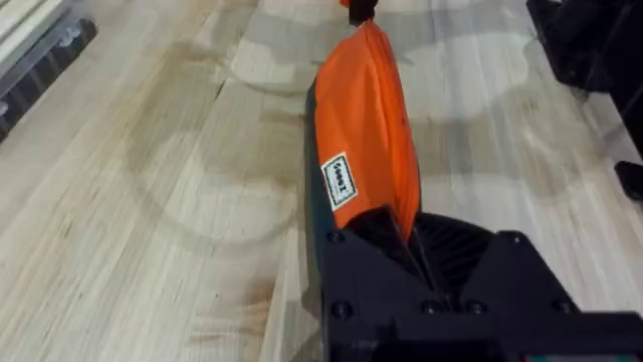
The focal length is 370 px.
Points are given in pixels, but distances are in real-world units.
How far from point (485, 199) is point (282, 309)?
0.661 ft

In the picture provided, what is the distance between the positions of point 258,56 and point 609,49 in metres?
0.404

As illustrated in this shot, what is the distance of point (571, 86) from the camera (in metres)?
0.438

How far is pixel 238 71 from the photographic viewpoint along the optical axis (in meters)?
0.363

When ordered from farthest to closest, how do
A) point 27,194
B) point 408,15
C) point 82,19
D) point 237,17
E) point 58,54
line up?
point 408,15, point 237,17, point 82,19, point 58,54, point 27,194

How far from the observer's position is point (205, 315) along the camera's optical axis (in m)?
0.238

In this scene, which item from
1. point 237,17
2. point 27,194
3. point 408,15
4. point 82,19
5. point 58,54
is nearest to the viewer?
point 27,194

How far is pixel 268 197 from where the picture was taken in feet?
0.957

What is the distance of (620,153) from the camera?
38.6 centimetres

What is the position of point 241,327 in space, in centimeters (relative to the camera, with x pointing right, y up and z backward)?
(-5.0, -9.2, -23.7)

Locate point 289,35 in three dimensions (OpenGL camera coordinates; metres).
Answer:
(-0.032, 0.165, -0.405)

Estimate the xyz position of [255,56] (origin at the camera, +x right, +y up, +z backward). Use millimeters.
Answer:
(-65, 132, -378)

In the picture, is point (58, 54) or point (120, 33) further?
point (120, 33)

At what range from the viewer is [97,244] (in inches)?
9.91

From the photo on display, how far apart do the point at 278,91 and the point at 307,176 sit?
0.102m

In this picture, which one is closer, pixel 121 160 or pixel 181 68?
pixel 121 160

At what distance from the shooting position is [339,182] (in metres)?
0.217

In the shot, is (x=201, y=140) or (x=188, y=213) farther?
(x=201, y=140)

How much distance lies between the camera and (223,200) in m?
0.284

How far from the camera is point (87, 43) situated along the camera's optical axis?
35.6 cm

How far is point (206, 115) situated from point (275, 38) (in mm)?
132

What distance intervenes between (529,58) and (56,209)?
0.520 meters

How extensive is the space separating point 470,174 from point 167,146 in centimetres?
26.9
